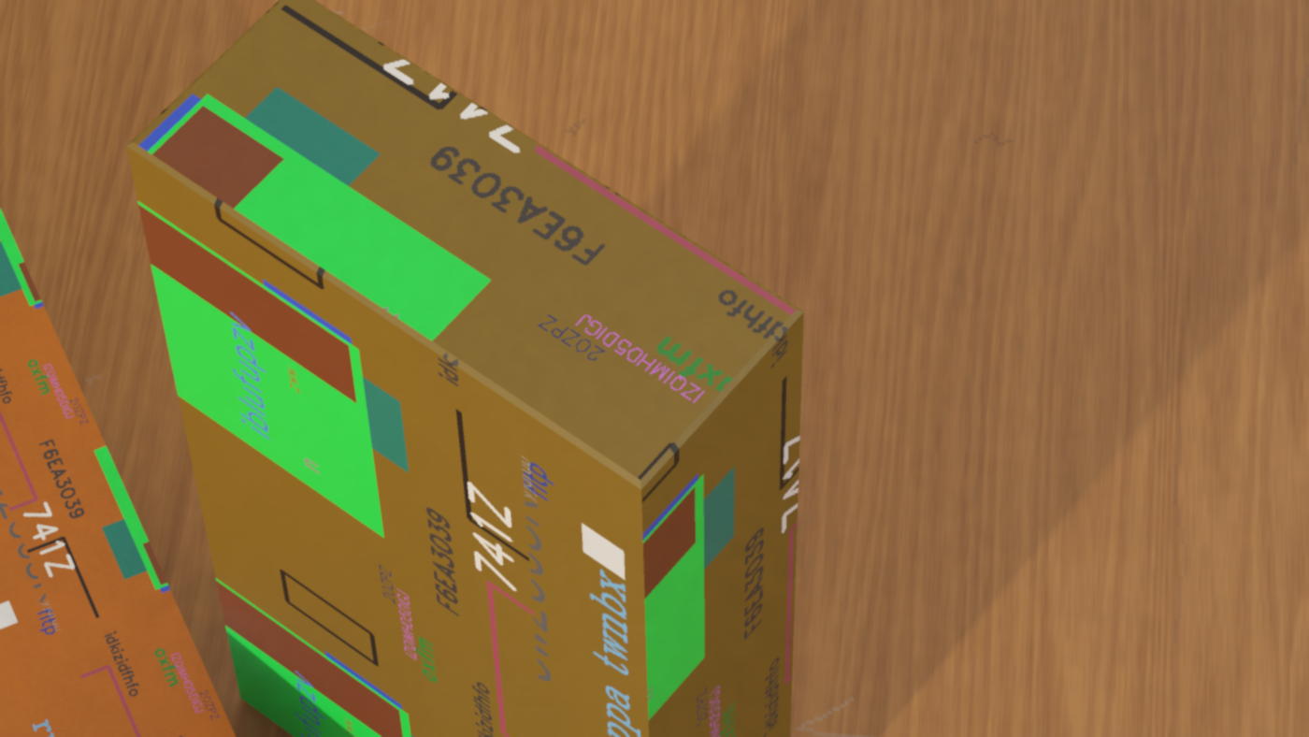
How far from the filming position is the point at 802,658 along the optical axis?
0.76 m

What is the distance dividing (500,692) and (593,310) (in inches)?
3.89

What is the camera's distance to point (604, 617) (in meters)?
0.62

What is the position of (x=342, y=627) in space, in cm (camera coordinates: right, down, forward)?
(-5.3, 4.4, 69.7)

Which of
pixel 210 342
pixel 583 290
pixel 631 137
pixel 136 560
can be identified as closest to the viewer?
pixel 583 290

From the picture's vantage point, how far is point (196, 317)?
642mm

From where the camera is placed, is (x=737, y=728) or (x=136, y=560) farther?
(x=136, y=560)

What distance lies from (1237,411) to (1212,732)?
7.0cm

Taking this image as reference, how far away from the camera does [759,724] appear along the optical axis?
68.8 cm

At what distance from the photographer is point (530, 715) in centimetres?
66.9

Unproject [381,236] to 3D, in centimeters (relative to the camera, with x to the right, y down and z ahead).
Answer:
(-4.0, -1.9, 60.2)

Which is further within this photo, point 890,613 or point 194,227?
point 890,613

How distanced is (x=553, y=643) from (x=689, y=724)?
3.0 cm

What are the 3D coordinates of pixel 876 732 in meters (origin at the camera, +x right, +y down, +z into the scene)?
(0.041, 0.067, 0.755)

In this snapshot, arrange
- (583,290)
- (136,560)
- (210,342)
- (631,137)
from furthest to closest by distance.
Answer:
(631,137) → (136,560) → (210,342) → (583,290)

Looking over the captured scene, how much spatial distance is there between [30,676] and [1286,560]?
235mm

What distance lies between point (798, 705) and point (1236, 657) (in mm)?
82

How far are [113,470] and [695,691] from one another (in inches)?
5.99

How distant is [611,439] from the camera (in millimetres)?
583

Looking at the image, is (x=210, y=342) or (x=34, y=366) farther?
(x=34, y=366)

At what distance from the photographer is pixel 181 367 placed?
0.66m

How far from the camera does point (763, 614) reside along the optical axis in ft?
2.15

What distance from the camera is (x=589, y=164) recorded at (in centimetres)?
82.5
